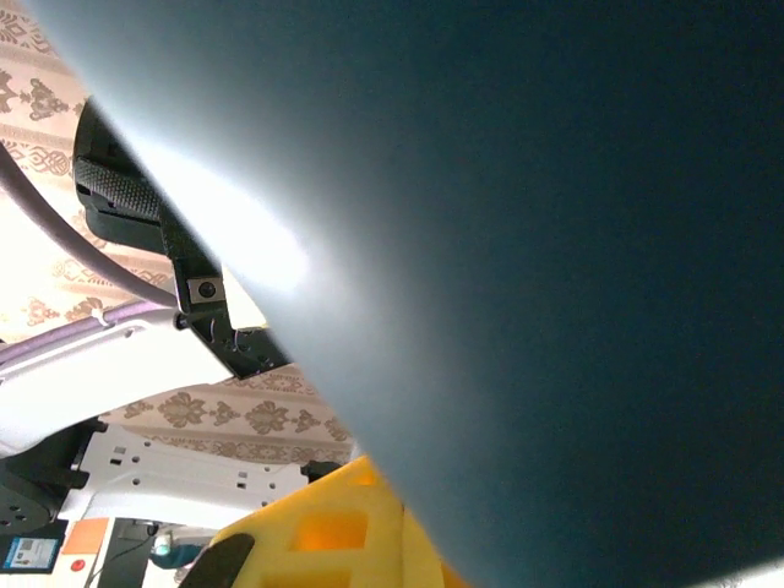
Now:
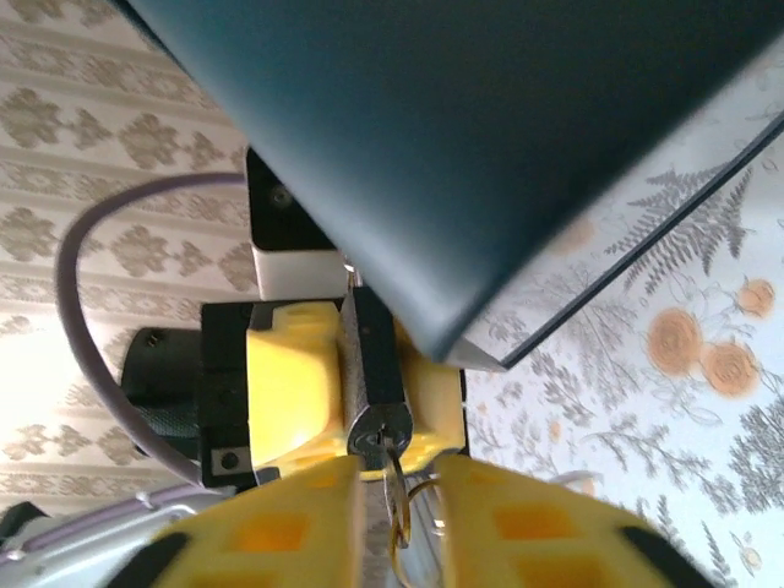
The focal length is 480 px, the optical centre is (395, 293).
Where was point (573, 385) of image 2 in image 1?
hidden
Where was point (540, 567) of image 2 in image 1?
on the gripper
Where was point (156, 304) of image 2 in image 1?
hidden
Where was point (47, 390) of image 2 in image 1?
[10, 258]
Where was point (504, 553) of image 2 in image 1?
on the gripper
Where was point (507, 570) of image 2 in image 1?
on the gripper
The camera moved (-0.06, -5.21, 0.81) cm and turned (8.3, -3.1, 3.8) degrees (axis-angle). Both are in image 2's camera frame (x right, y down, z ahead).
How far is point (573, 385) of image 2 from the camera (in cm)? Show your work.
Same point in image 1: hidden, so can't triangulate
Depth ≈ 38.1 cm
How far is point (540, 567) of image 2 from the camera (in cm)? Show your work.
Same point in image 1: it moves with the camera, so can't triangulate
Depth ≈ 5.9 cm
